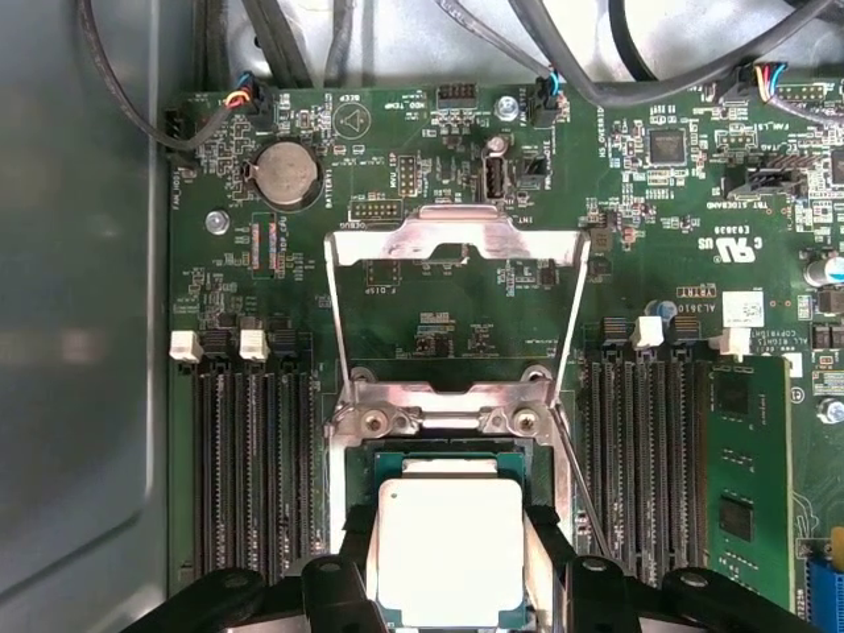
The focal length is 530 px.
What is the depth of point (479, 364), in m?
0.167
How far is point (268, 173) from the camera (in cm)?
16.5
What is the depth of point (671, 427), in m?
0.161
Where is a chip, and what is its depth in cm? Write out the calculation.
Position in the image: (666, 144)
Endpoints: (649, 147), (685, 147)
Size in pixels = 685 − 649 = 36 px
True size ≈ 1.1 cm
Distance = focal length × true size / size in pixels = 530 × 1.1 / 36 = 16.2 cm
